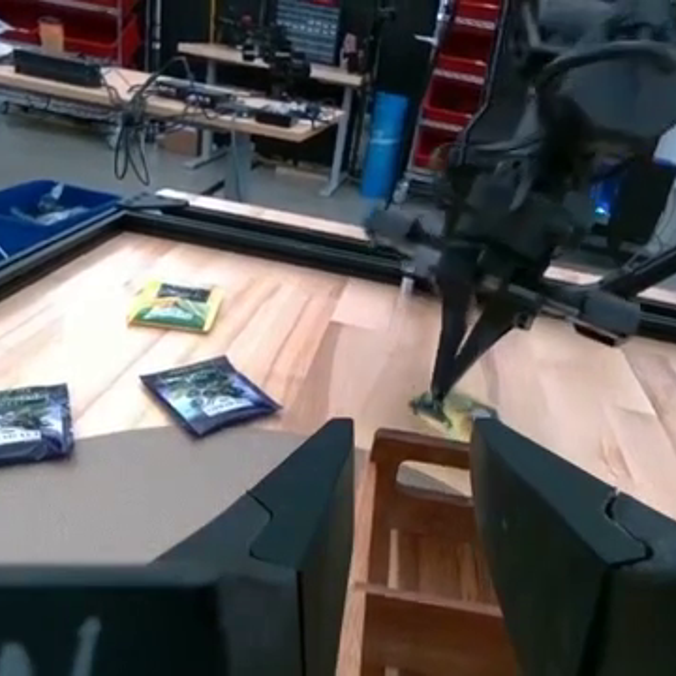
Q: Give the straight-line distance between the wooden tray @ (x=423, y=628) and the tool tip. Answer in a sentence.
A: The straight-line distance between the gripper tips and the wooden tray @ (x=423, y=628) is 0.146 m.
